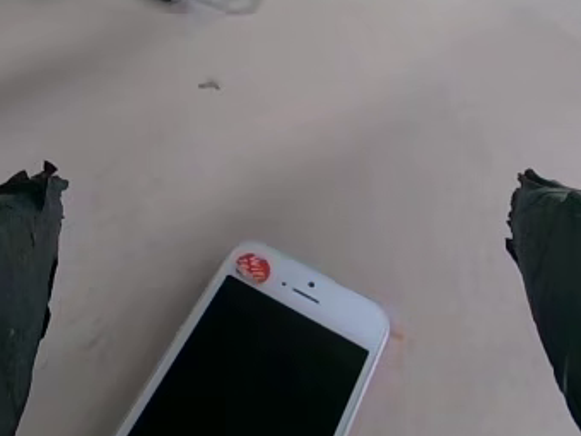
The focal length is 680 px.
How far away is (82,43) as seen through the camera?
0.260m

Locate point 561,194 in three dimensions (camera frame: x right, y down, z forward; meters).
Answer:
(0.036, -0.003, 0.094)

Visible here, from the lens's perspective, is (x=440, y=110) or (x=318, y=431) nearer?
(x=318, y=431)

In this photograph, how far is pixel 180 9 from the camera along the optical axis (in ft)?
0.929

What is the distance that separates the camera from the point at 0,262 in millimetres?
74

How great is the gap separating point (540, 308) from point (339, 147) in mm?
168

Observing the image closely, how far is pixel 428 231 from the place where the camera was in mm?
247

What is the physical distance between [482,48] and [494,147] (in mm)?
59

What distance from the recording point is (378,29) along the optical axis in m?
0.302

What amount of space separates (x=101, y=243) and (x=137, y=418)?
0.194 ft

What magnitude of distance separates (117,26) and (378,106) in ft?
0.370

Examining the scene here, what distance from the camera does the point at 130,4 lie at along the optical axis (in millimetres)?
277

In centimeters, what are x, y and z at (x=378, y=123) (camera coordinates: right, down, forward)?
(3.5, -3.8, 27.0)

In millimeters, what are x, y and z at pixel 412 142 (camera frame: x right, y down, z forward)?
(47, -30, 268)

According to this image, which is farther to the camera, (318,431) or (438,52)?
(438,52)

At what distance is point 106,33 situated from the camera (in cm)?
26.6

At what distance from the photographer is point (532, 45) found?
1.040ft

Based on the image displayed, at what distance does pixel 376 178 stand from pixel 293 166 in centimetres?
3.2

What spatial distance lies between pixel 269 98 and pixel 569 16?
0.553 ft

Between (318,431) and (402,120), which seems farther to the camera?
(402,120)

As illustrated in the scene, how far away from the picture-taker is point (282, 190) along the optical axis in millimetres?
244
